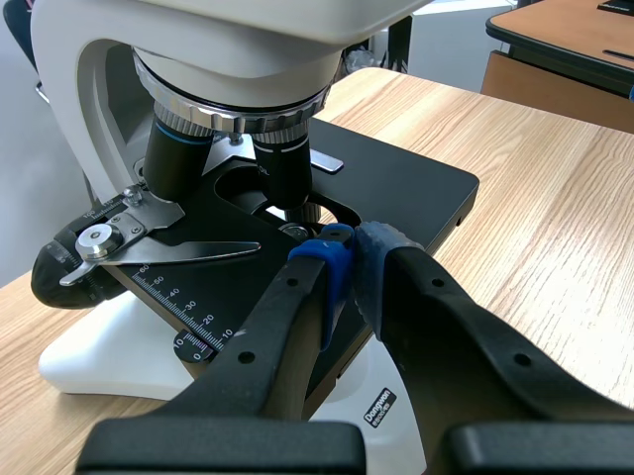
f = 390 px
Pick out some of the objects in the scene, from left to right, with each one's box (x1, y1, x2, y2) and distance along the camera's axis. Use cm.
brown desk: [0, 69, 634, 475]; 39.6 cm
white microscope: [32, 0, 477, 475]; 14.7 cm
brown desk: [481, 0, 634, 133]; 78.2 cm

